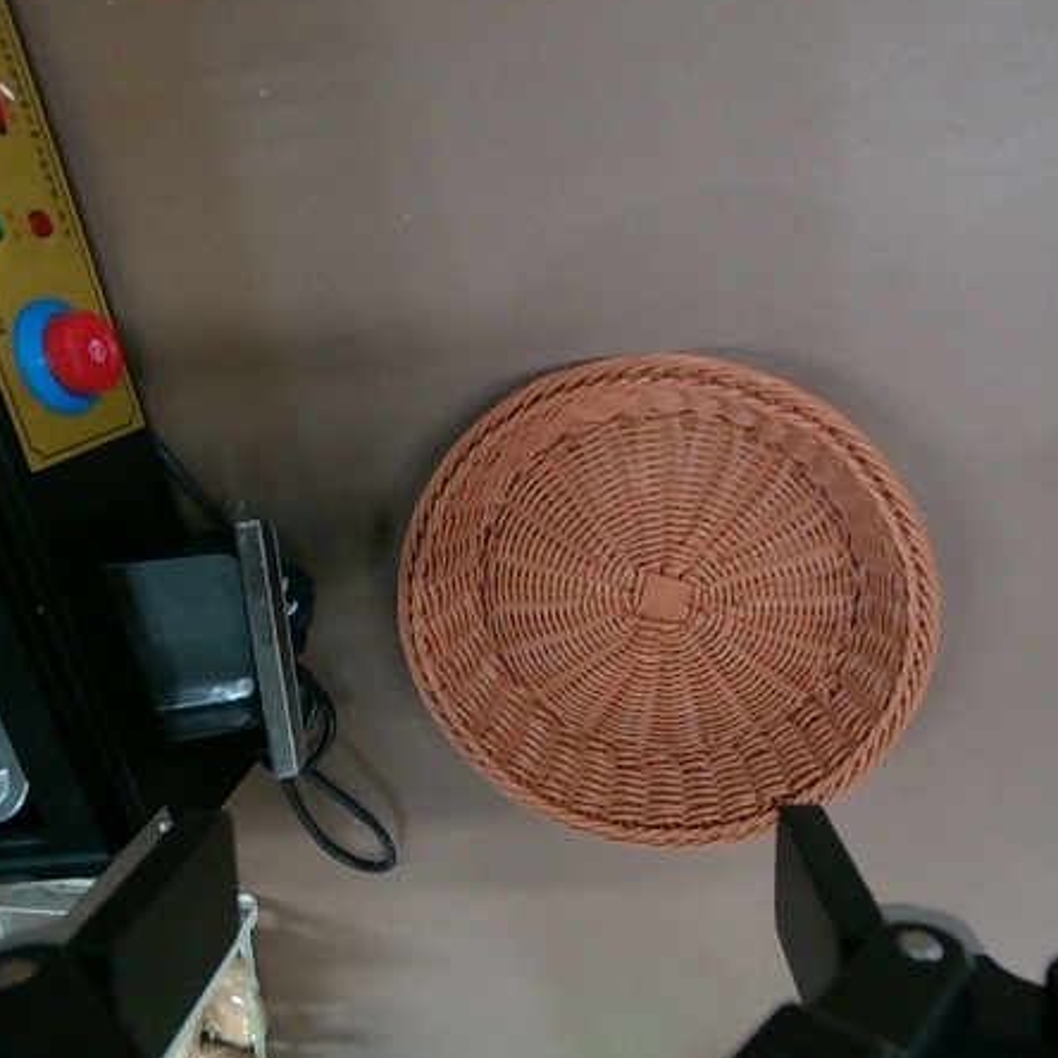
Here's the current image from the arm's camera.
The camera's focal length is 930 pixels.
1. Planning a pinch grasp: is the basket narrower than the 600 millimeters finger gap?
Yes
